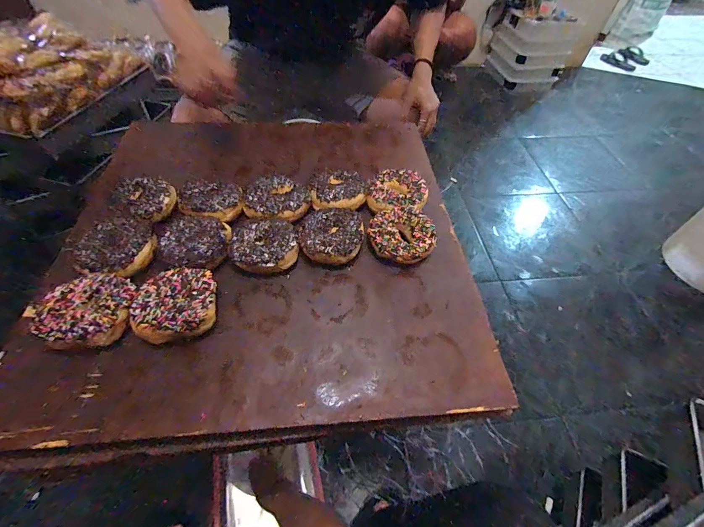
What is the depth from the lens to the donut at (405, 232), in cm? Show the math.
Edge pixels: (366, 235), (436, 235)
Real size parallel to the image plane ≈ 10.3 cm
Size in the image = 436 - 366 = 70 px
Focal length ≈ 320 px
Distance from the camera = focal length * real size / size in the image = 320 * 10.3 / 70 = 47.1 cm
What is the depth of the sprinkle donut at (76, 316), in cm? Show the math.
Edge pixels: (29, 315), (128, 315)
Real size parallel to the image plane ≈ 11.7 cm
Size in the image = 128 - 29 = 99 px
Distance from the camera = focal length * real size / size in the image = 320 * 11.7 / 99 = 37.8 cm
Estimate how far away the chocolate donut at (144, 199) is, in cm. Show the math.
Edge pixels: (111, 199), (177, 199)
Real size parallel to the image plane ≈ 10.0 cm
Size in the image = 177 - 111 = 66 px
Distance from the camera = focal length * real size / size in the image = 320 * 10.0 / 66 = 48.5 cm
